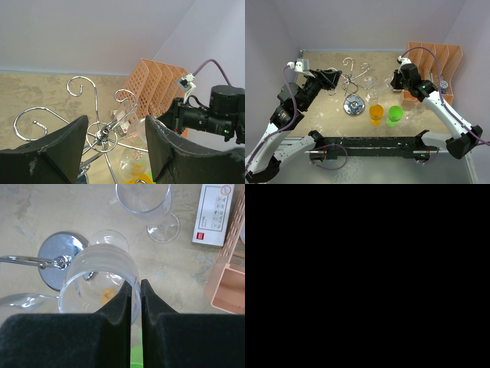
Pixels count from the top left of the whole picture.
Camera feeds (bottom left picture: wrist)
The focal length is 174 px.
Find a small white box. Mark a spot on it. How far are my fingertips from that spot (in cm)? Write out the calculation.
Where the fingertips would meet: pixel (136, 282), depth ≈ 15.0 cm
Small white box: pixel (215, 209), depth ≈ 30.9 cm
Ahead = object depth − fingertip depth = 30.9 − 15.0 = 15.9 cm
Right of the fingertips ≈ 13.9 cm
Down from the fingertips ≈ -11.3 cm
Distance = √(ahead² + right² + down²) = √(15.9² + 13.9² + (-11.3)²) = 24.0 cm
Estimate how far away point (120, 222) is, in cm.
38.8
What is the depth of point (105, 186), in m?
0.395
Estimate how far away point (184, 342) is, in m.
0.031
